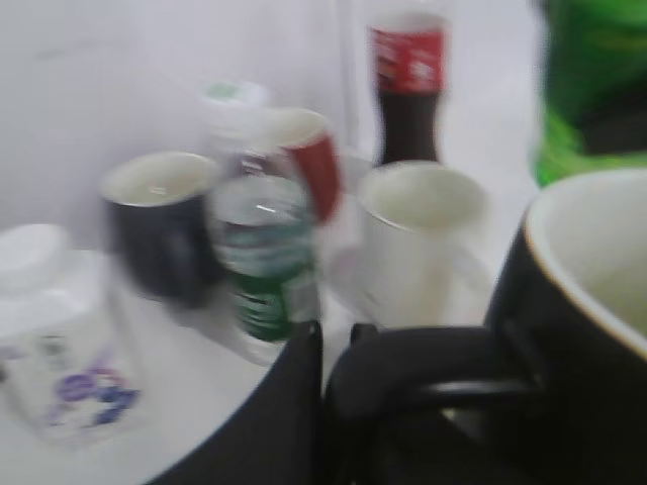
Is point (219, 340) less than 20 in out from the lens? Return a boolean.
True
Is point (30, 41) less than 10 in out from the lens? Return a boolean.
False
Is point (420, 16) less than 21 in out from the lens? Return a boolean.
True
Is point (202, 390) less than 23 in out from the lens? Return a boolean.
True
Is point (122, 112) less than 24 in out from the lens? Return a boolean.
True
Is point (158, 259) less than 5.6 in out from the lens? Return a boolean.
False
